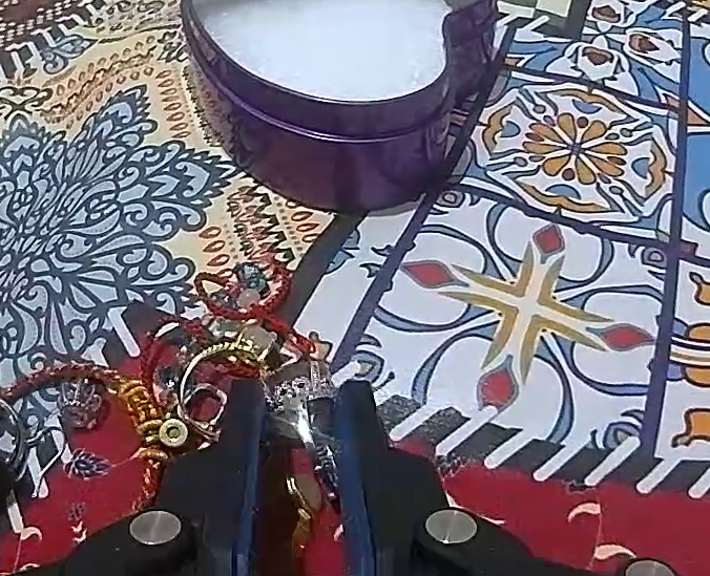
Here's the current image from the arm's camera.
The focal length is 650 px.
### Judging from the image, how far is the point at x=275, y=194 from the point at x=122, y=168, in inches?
2

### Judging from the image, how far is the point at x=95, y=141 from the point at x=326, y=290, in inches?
4

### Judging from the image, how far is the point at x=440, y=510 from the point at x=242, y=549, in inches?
1

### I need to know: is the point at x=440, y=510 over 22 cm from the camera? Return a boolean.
False

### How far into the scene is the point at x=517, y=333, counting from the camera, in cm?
14

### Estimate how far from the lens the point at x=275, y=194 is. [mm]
174

